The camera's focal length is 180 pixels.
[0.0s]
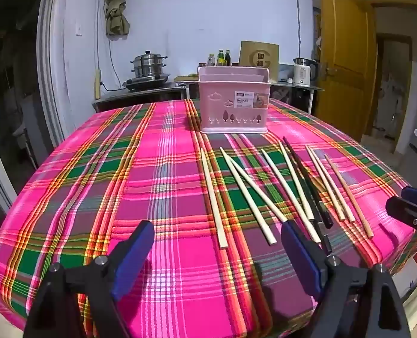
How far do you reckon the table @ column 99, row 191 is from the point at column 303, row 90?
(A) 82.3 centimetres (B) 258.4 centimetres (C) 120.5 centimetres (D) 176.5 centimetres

D

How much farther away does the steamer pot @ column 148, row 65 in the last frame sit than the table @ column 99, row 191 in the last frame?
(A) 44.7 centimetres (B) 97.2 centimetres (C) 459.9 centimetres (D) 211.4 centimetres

B

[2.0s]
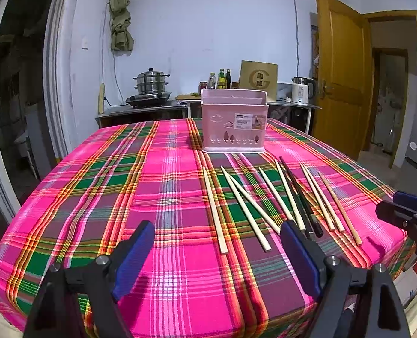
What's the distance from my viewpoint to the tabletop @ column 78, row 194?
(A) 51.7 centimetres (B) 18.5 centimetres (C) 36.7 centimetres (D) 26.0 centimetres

D

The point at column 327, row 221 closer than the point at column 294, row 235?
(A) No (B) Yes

A

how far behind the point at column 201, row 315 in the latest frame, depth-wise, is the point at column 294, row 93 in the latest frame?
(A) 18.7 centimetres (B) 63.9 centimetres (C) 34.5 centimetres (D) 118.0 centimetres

D

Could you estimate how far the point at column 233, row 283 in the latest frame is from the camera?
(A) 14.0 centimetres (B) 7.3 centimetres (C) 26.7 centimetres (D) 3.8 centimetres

A

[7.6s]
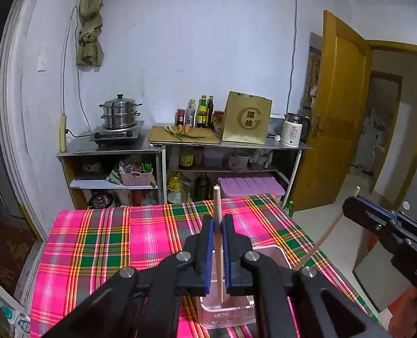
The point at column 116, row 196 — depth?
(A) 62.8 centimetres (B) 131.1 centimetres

B

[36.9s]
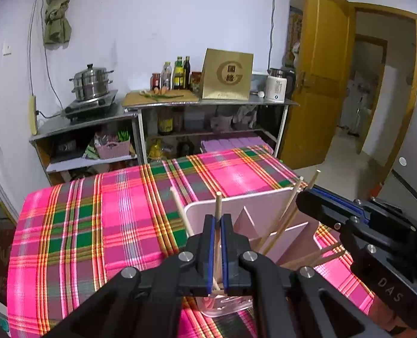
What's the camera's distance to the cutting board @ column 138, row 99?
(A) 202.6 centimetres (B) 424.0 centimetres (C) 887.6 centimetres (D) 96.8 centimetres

D

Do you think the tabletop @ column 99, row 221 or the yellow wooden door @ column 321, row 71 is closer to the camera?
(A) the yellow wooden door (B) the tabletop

B

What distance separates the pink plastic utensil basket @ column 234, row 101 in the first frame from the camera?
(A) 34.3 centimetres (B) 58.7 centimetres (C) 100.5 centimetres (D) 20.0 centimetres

A

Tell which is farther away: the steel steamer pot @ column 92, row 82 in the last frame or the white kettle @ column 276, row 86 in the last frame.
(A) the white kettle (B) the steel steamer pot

A

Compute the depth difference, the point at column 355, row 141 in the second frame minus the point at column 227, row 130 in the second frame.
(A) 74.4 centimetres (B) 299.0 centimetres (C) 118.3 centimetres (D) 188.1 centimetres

C

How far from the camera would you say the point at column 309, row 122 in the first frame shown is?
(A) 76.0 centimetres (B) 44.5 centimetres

B

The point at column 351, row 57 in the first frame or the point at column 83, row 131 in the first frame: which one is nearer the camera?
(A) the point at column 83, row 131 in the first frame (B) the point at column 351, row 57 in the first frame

A

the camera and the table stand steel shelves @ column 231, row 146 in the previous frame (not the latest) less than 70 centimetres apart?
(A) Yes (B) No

B

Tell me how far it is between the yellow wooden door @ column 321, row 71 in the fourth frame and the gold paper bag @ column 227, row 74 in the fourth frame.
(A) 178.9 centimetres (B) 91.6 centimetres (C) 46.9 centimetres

B

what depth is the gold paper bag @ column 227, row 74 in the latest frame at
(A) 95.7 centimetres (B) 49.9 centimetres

A

